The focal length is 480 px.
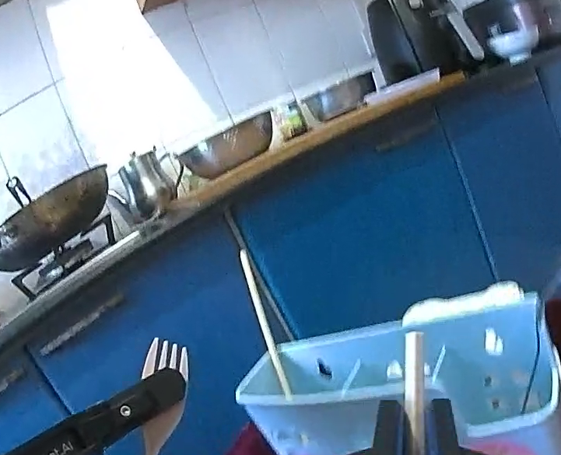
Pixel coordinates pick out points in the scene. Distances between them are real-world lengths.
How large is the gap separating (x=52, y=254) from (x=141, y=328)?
331mm

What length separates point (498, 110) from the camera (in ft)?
3.241

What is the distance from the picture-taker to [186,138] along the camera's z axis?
124.2cm

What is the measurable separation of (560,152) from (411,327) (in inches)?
41.65

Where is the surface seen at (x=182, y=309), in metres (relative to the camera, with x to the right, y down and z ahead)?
(-0.156, 0.123, 0.730)

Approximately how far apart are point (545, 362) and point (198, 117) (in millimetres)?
1156

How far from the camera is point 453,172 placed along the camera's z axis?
3.063 ft

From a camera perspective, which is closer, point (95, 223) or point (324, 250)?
point (324, 250)

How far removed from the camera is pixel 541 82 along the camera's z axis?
1.050m

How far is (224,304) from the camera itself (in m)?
0.755

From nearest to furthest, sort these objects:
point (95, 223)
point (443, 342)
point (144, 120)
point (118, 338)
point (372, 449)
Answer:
1. point (372, 449)
2. point (443, 342)
3. point (118, 338)
4. point (95, 223)
5. point (144, 120)

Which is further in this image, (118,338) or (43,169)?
(43,169)

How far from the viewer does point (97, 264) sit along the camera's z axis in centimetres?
68.4

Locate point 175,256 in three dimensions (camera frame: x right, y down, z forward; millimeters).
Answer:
(-163, 40, 727)

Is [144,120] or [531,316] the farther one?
[144,120]

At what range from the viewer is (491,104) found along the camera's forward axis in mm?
978

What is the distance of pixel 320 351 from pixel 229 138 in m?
0.641

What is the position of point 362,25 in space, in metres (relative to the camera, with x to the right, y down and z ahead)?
(0.228, -0.660, 1.442)

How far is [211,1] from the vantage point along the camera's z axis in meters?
1.262

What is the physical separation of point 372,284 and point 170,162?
58.1 centimetres

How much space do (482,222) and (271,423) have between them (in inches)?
32.62

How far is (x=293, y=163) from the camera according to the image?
2.623 feet

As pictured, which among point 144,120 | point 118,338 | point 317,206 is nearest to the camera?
point 118,338
